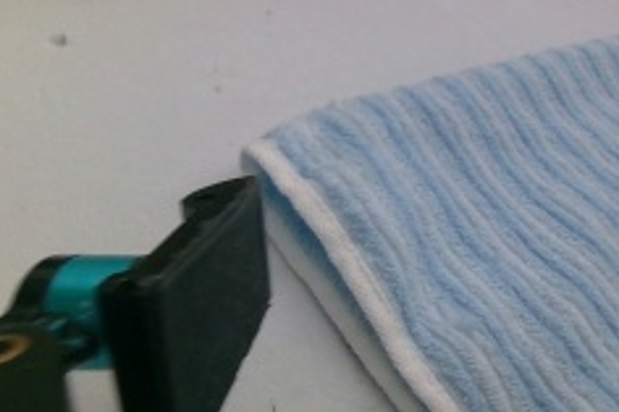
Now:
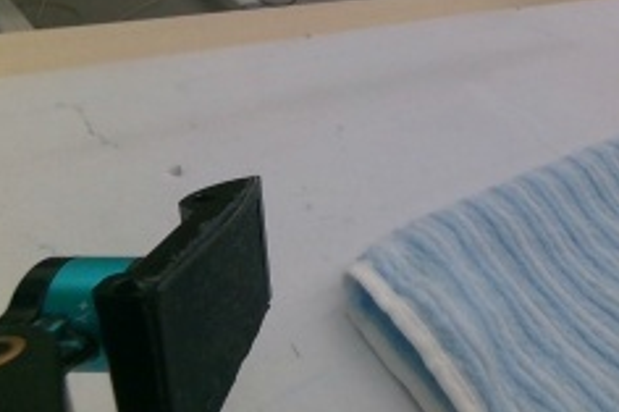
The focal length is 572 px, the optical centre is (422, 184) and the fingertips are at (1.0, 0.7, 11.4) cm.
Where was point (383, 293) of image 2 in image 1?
[286, 174]
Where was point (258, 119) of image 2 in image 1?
out of view
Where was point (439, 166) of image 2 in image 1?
[376, 55]
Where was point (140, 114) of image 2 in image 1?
out of view
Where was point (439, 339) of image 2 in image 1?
[348, 229]
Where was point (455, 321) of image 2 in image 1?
[369, 209]
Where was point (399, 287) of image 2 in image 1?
[307, 169]
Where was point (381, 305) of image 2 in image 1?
[281, 187]
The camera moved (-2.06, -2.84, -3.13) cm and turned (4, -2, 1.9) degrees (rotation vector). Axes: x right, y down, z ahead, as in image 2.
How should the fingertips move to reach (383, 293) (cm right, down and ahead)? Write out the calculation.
In image 1: (286, 174)
Lens distortion: small
Without the rotation = (286, 174) rotated by (-4, 2, -1.9) degrees = (307, 218)
Parallax in x = 307 - 383 = -76 px
Pixels from centre = 307 - 422 = -115 px
Depth = (focal length · move right - pixels from centre · move ahead) / parallax = (572 · (-2.06) - (-115) · (-3.13)) / (-76) = (-1178.32 - 359.95) / (-76) = -1538.27 / (-76) = 20.2 cm
Right of the camera = (x - centre x) · depth / focal length = (383 - 422) · 20.2 / 572 = -1.4 cm
Down from the camera = (y - centre y) · depth / focal length = (293 - 184) · 20.2 / 572 = 3.8 cm
Offset = (right, down, depth) - fingertips = (-1.4, 3.8, 20.2) - (1.0, 0.7, 11.4) = (-2.4, 3.1, 8.8) cm
Would closing now pinch that exact spot? no
